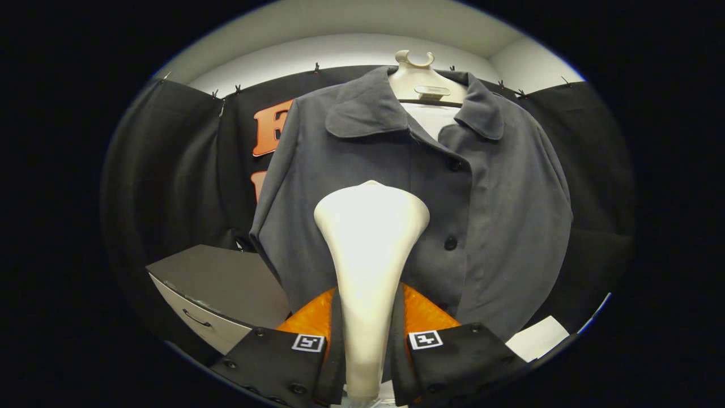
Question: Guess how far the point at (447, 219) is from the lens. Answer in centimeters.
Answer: 18.0 cm

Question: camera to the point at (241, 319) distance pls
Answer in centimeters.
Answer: 21.5 cm

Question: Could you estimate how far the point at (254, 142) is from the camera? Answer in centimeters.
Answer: 85.6 cm

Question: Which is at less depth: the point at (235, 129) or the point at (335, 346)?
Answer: The point at (335, 346)

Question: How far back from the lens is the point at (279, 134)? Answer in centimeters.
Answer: 84.8 cm

